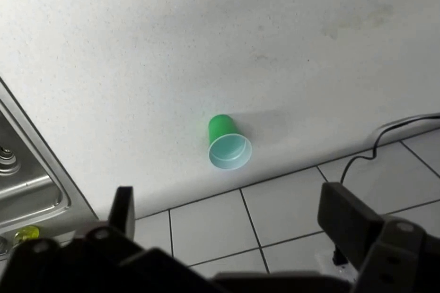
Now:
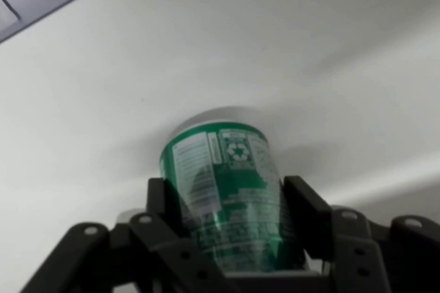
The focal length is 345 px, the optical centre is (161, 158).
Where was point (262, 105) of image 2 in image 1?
out of view
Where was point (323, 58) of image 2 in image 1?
out of view
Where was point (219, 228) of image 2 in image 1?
out of view
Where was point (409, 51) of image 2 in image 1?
out of view
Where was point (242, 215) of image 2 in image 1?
out of view
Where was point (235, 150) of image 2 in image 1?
out of view
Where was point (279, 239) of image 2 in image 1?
out of view
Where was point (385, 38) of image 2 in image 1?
out of view
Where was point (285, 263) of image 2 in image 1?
out of view
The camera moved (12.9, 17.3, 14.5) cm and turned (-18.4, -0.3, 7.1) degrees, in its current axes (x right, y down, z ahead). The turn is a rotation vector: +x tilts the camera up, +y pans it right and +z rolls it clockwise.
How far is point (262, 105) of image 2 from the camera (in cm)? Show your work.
Same point in image 1: out of view, so can't triangulate
Depth by eye ~ 17.2 cm
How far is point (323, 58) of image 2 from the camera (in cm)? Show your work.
Same point in image 1: out of view, so can't triangulate
Depth by eye ~ 15.3 cm
